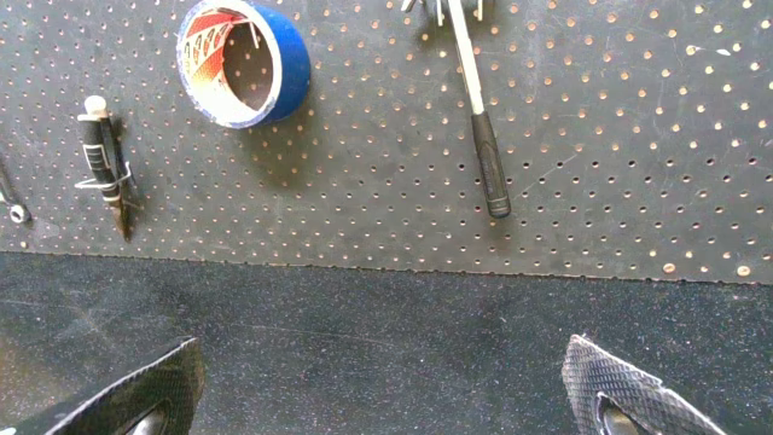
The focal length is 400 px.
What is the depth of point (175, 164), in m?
0.401
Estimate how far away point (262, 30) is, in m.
0.279
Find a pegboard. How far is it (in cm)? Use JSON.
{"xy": [629, 82], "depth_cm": 27.9}
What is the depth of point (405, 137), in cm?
33.3
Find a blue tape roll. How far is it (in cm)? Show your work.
Position in the image: (199, 25)
Endpoints: (178, 64), (309, 64)
Span in the image = 309 − 178 = 131 px
Real span ≈ 9.8 cm
Depth = focal length × real span / span in the image = 400 × 9.8 / 131 = 29.9 cm
